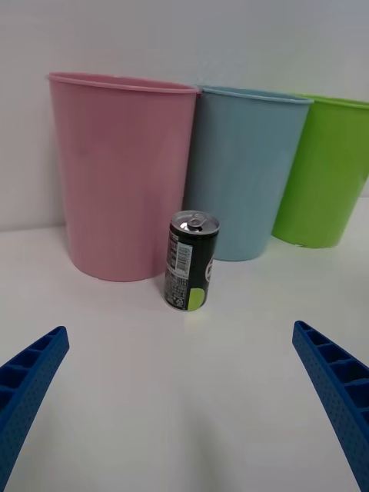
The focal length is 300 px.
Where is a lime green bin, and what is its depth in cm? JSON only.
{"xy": [329, 173], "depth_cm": 44.8}
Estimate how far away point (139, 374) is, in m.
0.27
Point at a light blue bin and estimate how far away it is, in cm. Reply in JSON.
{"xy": [237, 170], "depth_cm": 37.9}
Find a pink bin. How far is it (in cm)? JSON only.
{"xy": [121, 173], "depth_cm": 31.1}
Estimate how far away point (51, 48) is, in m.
0.37
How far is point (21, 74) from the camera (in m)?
0.37
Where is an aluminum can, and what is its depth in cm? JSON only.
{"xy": [191, 261], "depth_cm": 31.2}
